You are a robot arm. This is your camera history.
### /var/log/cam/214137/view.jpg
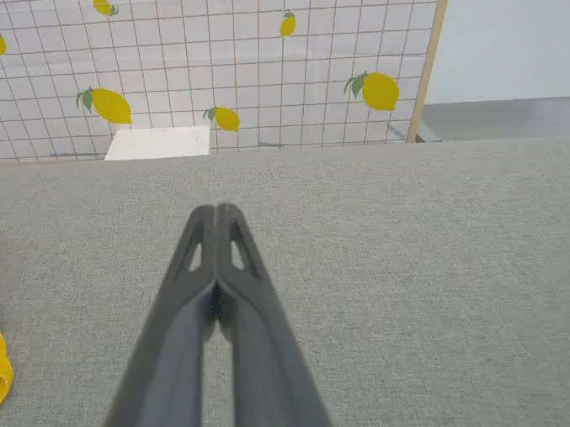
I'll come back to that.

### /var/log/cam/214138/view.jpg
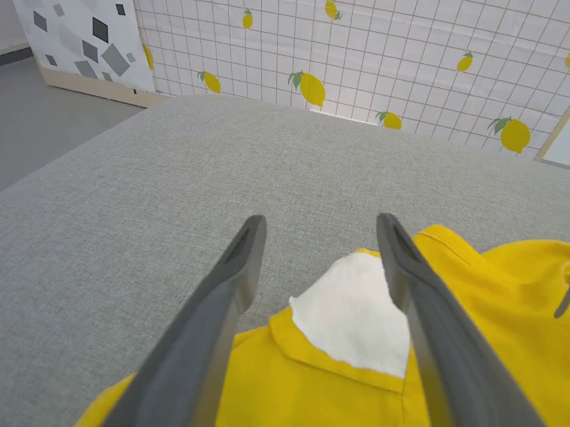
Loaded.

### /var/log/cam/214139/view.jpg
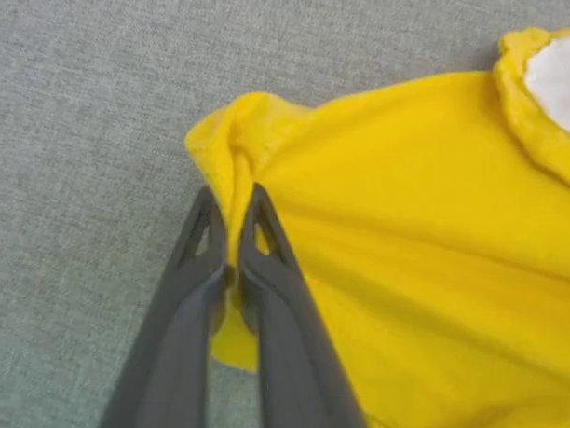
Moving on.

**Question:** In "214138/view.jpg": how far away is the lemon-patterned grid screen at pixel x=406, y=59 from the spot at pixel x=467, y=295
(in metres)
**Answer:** 0.756 m.

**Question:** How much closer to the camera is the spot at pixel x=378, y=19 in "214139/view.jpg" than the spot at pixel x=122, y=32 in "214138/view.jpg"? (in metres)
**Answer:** 0.793 m.

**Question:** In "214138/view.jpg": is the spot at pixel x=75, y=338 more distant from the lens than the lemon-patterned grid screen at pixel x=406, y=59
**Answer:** No.

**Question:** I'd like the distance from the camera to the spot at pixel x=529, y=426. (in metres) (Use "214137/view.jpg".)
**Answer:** 0.226 m.

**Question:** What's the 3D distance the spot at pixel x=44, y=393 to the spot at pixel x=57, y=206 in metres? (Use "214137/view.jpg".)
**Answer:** 0.186 m.

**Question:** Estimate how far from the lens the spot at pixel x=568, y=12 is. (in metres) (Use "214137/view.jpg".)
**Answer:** 1.095 m.

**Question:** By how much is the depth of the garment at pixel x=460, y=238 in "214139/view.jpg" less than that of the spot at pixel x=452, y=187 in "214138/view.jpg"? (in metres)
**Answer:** 0.132 m.

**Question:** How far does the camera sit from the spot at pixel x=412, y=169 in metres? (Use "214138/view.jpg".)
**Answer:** 0.283 m.

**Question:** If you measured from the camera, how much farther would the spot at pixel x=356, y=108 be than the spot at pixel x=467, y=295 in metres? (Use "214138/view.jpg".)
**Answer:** 0.692 m.

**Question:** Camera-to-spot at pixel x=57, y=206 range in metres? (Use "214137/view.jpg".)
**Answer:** 0.345 m.

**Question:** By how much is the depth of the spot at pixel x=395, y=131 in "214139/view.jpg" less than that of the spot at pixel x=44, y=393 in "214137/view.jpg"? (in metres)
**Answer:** 0.075 m.

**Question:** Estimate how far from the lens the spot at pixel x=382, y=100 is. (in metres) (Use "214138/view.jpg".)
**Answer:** 0.813 m.

